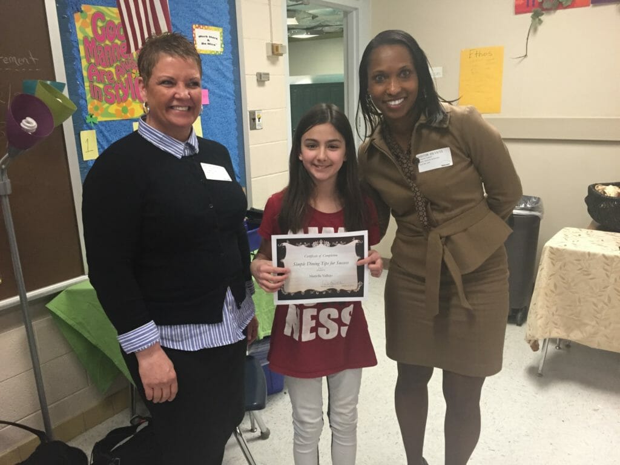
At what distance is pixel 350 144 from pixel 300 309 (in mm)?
512

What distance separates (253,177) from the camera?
3.00 metres

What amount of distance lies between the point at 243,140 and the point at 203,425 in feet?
6.44

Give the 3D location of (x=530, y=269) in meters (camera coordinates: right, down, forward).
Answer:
(1.45, 0.24, 3.06)

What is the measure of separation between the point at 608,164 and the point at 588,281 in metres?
1.28

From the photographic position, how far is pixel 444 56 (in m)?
3.64

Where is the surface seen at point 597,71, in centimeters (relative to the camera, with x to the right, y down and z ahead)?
(190, -107, 306)

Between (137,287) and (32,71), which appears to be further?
(32,71)

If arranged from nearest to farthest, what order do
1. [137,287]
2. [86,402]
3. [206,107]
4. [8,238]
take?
[137,287] → [8,238] → [86,402] → [206,107]

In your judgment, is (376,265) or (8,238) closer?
(376,265)

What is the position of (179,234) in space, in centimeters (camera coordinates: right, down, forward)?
(-32, 1, 113)

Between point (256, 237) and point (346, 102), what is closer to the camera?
point (256, 237)

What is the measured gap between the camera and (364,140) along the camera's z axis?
1.60 metres

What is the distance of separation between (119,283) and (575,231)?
8.10ft

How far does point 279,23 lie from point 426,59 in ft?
6.30

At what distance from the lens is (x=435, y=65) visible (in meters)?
3.72

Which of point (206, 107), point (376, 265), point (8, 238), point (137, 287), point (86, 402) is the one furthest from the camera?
point (206, 107)

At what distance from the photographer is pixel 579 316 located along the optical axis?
2.36 m

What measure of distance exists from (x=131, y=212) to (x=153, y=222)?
0.20 ft

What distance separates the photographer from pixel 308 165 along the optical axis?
52.3 inches

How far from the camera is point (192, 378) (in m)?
1.21

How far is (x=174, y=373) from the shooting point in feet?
3.81

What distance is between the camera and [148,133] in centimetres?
114
